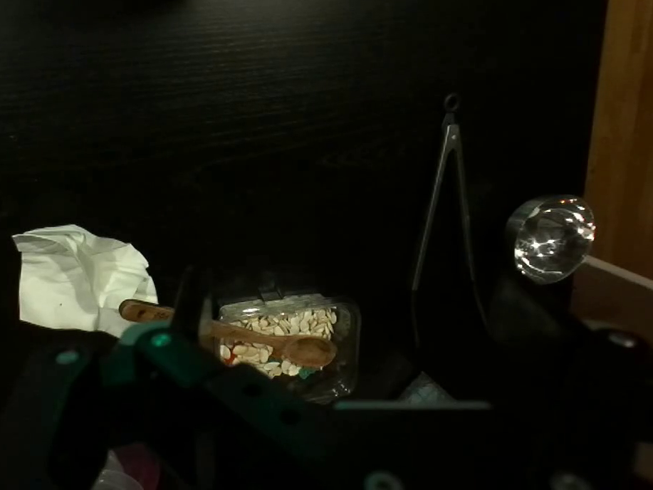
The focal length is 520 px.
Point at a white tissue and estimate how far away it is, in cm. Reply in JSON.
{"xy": [83, 268], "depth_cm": 53.5}
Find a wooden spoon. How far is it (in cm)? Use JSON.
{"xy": [307, 350], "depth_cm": 64.8}
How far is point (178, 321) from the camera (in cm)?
12.8
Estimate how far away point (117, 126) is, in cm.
55.2
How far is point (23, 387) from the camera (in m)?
0.10
